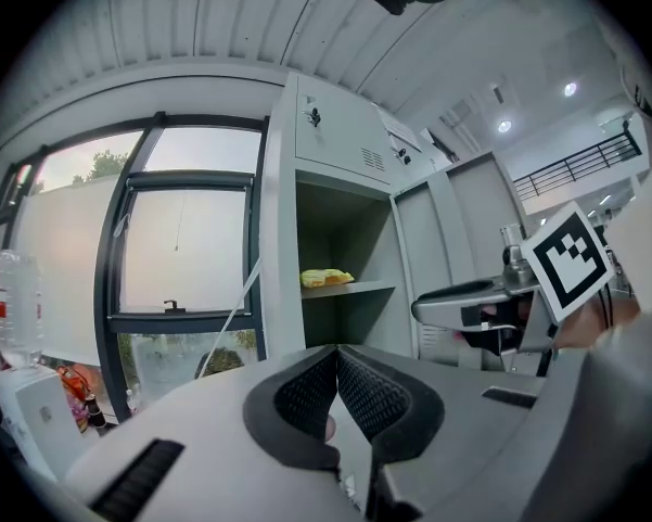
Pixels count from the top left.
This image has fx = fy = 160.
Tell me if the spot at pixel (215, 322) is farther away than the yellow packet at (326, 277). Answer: Yep
